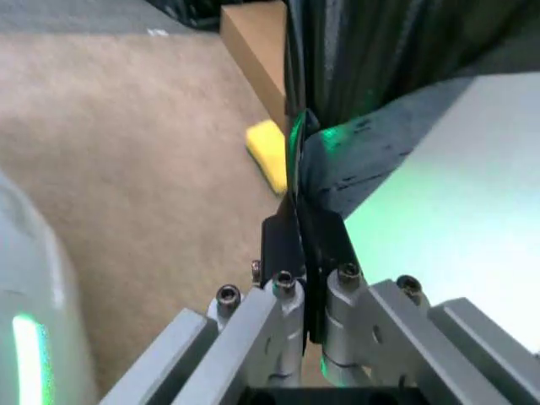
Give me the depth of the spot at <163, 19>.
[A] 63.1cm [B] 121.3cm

A

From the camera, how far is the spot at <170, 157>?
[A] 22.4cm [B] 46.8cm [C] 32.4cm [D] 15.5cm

B

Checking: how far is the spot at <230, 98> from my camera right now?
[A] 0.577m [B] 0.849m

A

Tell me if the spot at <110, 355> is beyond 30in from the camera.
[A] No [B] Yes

A

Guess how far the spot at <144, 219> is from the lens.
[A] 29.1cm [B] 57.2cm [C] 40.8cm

C

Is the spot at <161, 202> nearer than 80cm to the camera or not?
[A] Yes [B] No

A

